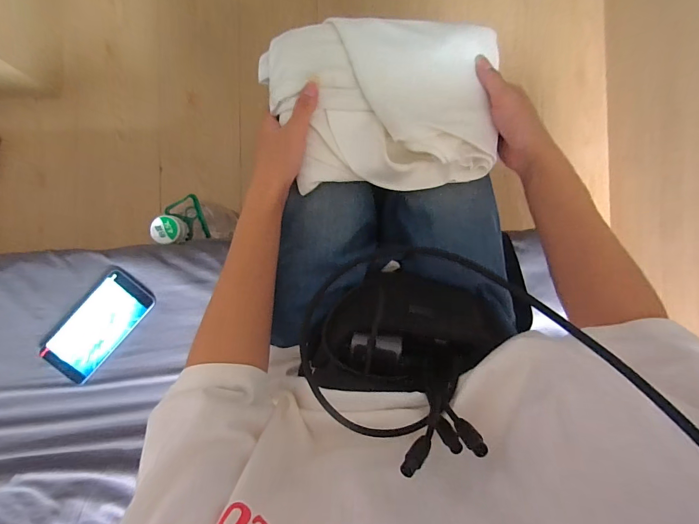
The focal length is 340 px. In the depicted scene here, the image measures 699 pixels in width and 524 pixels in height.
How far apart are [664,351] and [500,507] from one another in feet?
0.600

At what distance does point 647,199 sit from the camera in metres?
0.879

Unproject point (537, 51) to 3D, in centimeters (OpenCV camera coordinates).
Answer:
(51.9, -58.4, 95.7)

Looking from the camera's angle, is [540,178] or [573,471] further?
[540,178]

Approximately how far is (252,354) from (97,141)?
841 millimetres

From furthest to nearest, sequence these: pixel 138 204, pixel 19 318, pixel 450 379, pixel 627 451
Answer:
pixel 138 204
pixel 19 318
pixel 450 379
pixel 627 451

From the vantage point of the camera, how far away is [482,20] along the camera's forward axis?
37.22 inches

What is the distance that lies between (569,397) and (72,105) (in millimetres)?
1132

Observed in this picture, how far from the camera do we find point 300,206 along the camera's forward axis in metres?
0.392

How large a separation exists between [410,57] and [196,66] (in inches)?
28.15

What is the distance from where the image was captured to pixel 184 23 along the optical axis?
0.854m

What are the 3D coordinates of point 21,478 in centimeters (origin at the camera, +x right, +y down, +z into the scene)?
(-47.4, 31.2, 48.6)

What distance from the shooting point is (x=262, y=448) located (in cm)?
27.2

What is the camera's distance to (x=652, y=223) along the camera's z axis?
86.6 centimetres

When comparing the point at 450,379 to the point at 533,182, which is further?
the point at 533,182

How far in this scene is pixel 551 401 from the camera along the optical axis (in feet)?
0.791

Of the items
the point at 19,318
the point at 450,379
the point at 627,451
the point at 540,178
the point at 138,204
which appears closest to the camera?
the point at 627,451

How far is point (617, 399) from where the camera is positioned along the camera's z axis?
213mm

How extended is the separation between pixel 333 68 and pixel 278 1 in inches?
27.51

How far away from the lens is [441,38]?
1.237 ft

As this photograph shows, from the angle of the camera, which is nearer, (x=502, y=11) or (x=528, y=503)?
(x=528, y=503)

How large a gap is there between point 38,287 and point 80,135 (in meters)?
0.533

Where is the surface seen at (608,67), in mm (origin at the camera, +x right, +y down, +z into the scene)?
(703, -530, 942)
